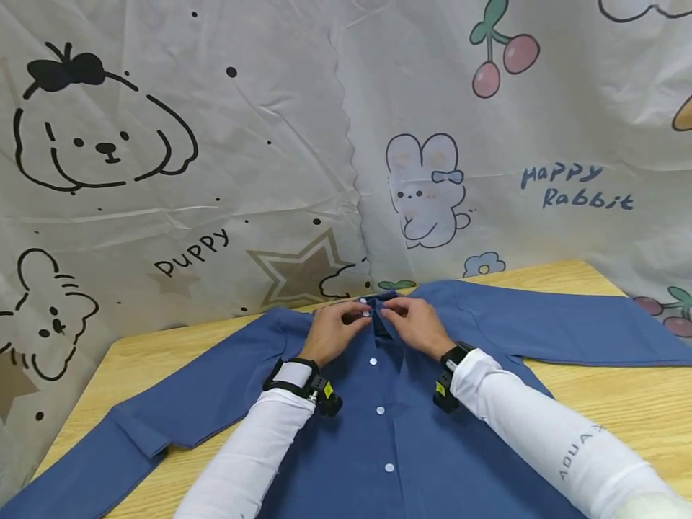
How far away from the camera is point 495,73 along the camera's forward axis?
507 millimetres

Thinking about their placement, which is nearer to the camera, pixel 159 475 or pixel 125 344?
pixel 159 475

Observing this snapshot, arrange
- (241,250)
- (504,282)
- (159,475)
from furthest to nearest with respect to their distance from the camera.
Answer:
(504,282), (241,250), (159,475)

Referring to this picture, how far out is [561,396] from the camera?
0.51m

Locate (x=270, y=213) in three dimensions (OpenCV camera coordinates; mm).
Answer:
(-127, -86, 607)

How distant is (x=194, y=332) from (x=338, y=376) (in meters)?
0.33

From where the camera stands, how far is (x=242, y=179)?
573 mm

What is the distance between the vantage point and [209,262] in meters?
0.66

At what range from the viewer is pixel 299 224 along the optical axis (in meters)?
0.61

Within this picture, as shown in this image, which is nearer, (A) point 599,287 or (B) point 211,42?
(B) point 211,42

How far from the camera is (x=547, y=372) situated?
0.54 meters

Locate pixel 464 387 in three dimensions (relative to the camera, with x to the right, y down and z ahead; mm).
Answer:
(142, 170, 424)

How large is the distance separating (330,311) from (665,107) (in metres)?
0.57

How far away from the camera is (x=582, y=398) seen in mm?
502

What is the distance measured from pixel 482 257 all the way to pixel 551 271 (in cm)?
14.2

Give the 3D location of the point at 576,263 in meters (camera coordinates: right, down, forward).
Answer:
(0.476, 0.009, 0.726)

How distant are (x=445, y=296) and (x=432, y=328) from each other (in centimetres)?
19.9

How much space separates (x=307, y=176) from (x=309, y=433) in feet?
1.38

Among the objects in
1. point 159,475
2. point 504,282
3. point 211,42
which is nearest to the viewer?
point 211,42

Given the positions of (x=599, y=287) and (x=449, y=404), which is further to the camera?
(x=599, y=287)

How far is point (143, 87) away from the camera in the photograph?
467mm

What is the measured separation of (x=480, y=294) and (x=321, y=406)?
382 mm

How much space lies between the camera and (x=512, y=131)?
560 millimetres
